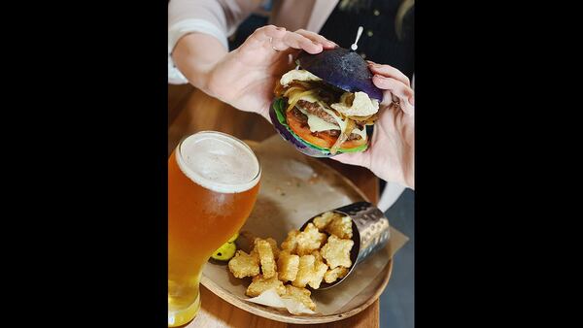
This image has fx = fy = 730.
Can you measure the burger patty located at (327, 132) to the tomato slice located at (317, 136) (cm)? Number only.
1.3
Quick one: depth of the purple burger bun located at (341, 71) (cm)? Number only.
71.4
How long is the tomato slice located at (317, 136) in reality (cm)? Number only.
8.8
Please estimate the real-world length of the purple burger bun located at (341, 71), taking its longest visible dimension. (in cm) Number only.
8.8
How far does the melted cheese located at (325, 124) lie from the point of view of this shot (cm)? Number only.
77.0
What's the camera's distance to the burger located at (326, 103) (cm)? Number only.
76.2
